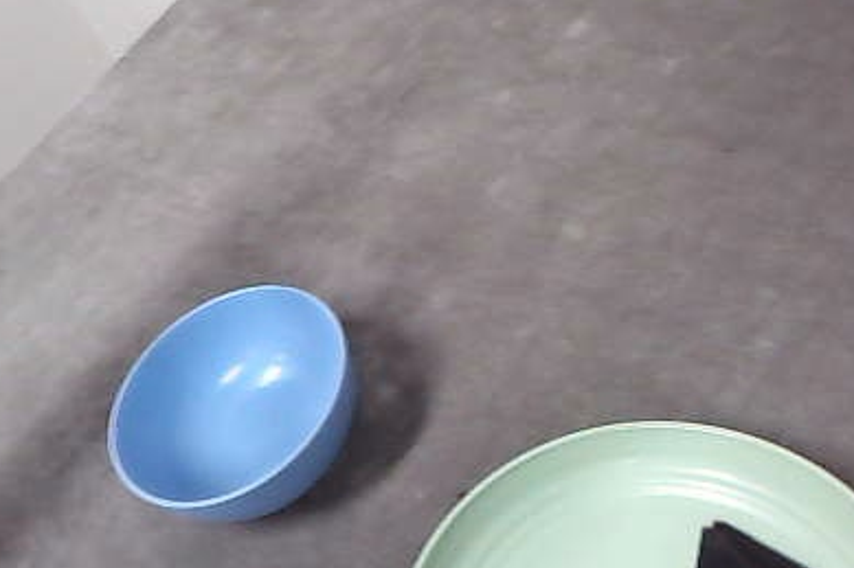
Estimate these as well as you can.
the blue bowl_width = 13.1 centimetres
